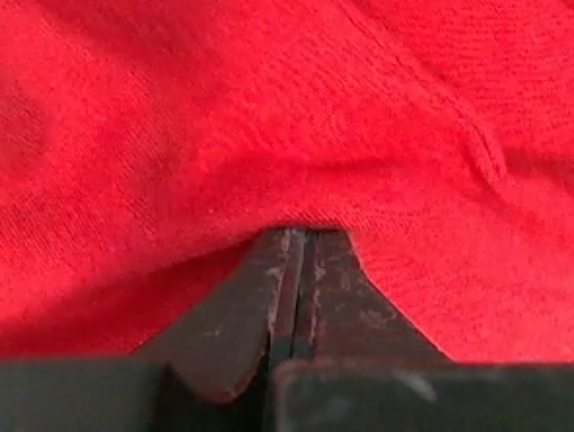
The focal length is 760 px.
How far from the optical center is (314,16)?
0.132 meters

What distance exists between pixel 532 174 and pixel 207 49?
69 millimetres

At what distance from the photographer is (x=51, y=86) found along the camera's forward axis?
12.8 centimetres

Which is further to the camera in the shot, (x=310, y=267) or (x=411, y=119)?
(x=411, y=119)

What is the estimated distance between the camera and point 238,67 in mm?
132

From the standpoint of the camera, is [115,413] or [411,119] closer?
[115,413]

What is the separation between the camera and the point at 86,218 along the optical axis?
0.443ft

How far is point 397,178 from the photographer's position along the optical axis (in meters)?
0.146

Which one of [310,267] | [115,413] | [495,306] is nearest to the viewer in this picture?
[115,413]

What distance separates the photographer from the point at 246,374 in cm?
7.3

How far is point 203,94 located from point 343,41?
26 millimetres

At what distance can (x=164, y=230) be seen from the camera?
0.450ft

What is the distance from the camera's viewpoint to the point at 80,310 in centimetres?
14.0

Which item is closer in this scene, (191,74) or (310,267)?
(310,267)

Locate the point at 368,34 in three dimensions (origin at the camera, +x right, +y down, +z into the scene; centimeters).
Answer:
(1.5, -3.3, 13.4)

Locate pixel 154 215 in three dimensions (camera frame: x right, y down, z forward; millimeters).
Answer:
(-23, 0, 136)

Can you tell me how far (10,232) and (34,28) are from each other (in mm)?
35

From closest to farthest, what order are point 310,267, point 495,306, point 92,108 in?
point 310,267 < point 92,108 < point 495,306

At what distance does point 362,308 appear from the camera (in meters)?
0.093

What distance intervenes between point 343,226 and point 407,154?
1.8cm

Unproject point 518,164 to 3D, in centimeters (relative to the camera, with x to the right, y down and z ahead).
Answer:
(4.6, -1.0, 14.9)

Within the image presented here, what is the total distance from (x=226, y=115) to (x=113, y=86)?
20 mm
